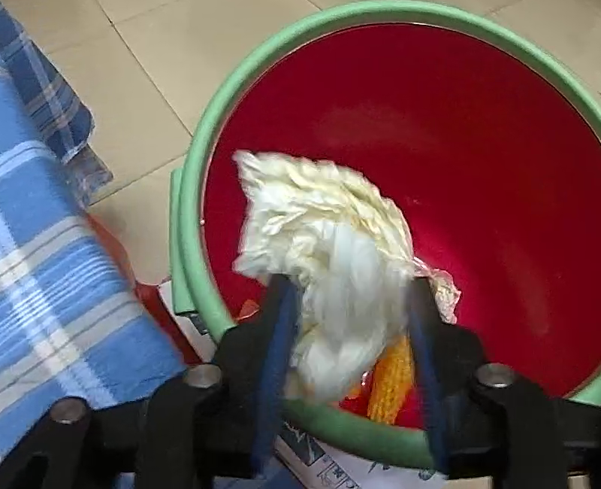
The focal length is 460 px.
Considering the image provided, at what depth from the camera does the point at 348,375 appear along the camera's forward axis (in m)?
0.121

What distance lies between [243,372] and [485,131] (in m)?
0.274

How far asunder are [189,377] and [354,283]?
45 millimetres

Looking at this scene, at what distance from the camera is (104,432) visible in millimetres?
74

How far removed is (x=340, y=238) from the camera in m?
0.106

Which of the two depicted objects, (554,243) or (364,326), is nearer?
(364,326)

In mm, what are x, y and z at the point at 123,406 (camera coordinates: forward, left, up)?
(81, 34, -32)

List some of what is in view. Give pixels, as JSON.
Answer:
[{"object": "corn cob", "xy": [391, 381]}]

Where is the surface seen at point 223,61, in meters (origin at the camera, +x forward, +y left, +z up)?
(0.998, 0.186, 0.414)

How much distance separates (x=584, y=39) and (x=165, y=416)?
1636mm

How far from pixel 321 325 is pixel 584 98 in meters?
0.218

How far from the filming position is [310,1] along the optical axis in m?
1.141

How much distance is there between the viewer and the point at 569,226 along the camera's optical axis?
0.262 meters

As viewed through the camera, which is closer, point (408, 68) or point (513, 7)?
point (408, 68)

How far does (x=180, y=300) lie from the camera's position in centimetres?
19.9

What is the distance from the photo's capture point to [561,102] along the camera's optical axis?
0.777 ft

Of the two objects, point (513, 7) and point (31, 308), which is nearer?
point (31, 308)

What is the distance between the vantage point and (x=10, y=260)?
0.487 ft
